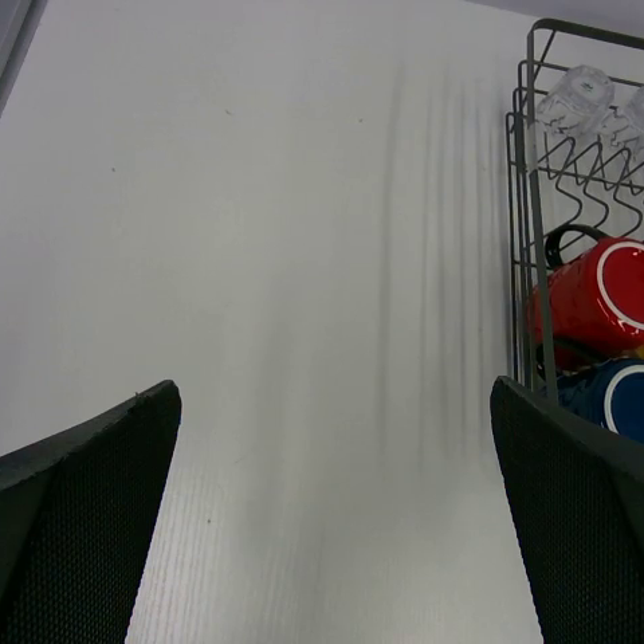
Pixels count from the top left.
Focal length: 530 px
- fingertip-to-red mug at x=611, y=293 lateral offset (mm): right 197
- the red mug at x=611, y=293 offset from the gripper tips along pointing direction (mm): 172
